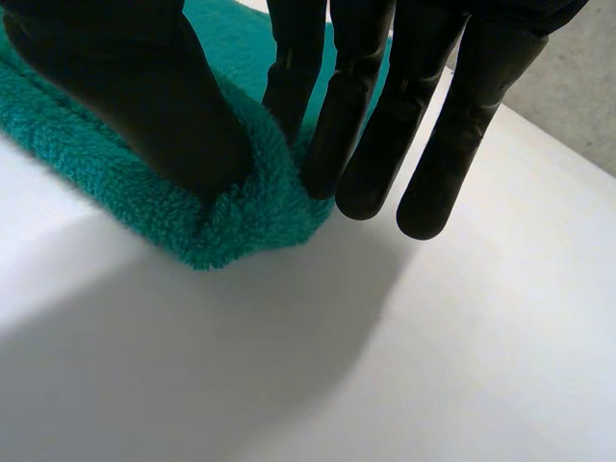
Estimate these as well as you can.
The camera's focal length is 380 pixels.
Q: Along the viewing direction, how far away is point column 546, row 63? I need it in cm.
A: The depth is 52.3 cm.
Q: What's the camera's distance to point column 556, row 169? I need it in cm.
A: That's 43.4 cm.
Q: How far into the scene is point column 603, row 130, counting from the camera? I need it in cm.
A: I'd estimate 51.8 cm.
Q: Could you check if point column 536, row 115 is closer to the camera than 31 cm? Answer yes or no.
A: no
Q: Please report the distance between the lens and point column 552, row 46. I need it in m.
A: Roughly 0.513 m.
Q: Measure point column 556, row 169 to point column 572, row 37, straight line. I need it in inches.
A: Approximately 8.2 in.
